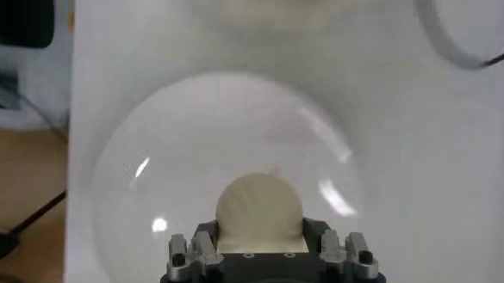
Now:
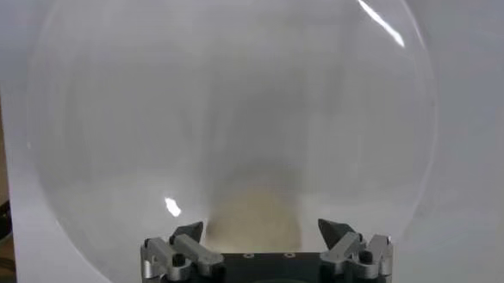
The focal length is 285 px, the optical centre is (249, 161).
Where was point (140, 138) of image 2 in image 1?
[161, 211]
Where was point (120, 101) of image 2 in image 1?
[150, 187]
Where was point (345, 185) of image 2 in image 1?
hidden
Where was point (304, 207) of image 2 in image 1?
hidden
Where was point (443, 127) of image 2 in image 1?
[371, 210]
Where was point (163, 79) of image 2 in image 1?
[179, 174]
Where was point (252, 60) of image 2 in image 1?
[240, 163]
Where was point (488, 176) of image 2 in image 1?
[404, 245]
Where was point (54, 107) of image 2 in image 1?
[108, 192]
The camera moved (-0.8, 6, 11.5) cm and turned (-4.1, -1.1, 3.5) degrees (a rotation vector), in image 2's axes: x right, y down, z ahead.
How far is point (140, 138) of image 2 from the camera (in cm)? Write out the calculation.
In image 1: (161, 211)
Lens distortion: small
With the camera's turn undone = (161, 211) rotated by (4.1, 1.1, -3.5) degrees = (170, 195)
Parallax in y = 195 - 138 = 57 px
Pixels from centre = 195 - 161 = 34 px
Depth = (focal length × move down - pixels from centre × move ahead) / parallax = (285 × 6 - 34 × 11.5) / 57 = (1710 - 391) / 57 = 1319 / 57 = 23.1 cm
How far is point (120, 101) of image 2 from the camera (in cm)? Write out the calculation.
In image 1: (150, 187)
Lens distortion: small
With the camera's turn undone = (150, 187) rotated by (4.1, 1.1, -3.5) degrees = (158, 172)
Parallax in y = 172 - 101 = 71 px
Pixels from centre = 172 - 161 = 11 px
Depth = (focal length × move down - pixels from centre × move ahead) / parallax = (285 × 6 - 11 × 11.5) / 71 = (1710 - 126.5) / 71 = 1583.5 / 71 = 22.3 cm
